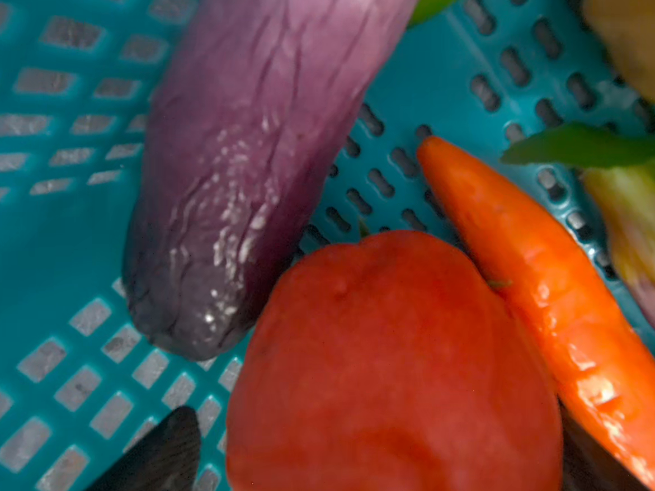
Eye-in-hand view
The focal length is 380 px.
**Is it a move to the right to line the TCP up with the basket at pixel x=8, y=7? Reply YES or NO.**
NO

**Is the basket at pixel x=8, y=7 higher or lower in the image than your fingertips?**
The basket at pixel x=8, y=7 is higher in the image.

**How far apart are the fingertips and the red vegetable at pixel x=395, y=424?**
Straight-line range from the fingertips to the red vegetable at pixel x=395, y=424: 3.9 cm.

